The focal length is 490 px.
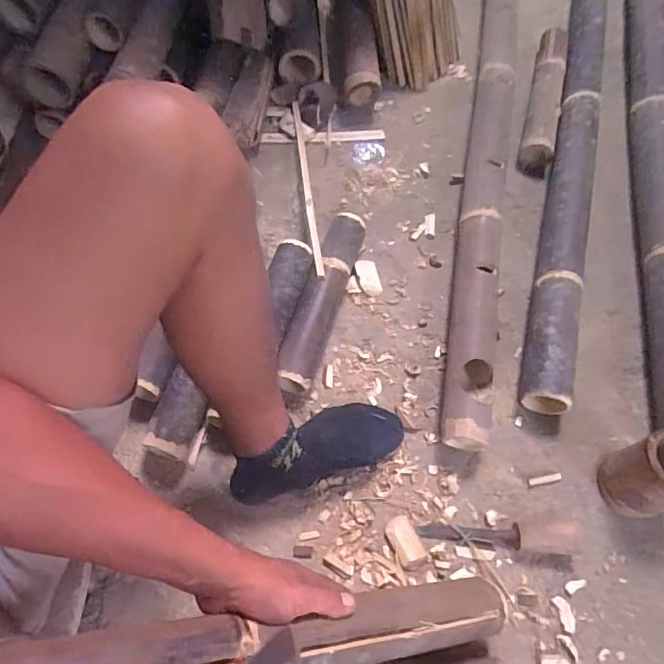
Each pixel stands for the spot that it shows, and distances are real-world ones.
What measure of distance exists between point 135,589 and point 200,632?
0.806 ft

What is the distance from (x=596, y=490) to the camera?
2.286 ft

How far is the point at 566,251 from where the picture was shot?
80.1cm

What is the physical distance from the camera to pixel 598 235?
2.805ft

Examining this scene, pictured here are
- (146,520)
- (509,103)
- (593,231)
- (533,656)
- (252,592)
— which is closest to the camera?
(146,520)

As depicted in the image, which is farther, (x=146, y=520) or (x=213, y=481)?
(x=213, y=481)

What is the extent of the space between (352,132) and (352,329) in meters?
0.437

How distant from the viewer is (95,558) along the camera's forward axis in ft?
1.129

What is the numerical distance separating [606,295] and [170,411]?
715 mm

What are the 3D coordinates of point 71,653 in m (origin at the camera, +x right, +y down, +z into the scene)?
(-0.180, 0.222, 0.320)

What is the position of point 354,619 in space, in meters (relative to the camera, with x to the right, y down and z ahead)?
(0.021, 0.269, 0.447)

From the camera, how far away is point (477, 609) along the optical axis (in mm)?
531

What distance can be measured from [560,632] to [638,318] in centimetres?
51.7

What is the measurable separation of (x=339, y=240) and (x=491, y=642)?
0.581 meters

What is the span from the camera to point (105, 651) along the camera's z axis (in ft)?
1.076

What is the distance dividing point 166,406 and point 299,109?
2.193 ft

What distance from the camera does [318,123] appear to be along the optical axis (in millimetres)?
1011

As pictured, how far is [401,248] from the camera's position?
85.6 cm

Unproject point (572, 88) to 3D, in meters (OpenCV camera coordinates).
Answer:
(0.473, -0.479, 1.014)

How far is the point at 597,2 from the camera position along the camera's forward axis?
3.648 feet

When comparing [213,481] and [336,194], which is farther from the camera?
[336,194]

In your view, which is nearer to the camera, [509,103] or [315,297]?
[315,297]

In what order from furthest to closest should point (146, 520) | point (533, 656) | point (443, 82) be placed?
point (443, 82) → point (533, 656) → point (146, 520)
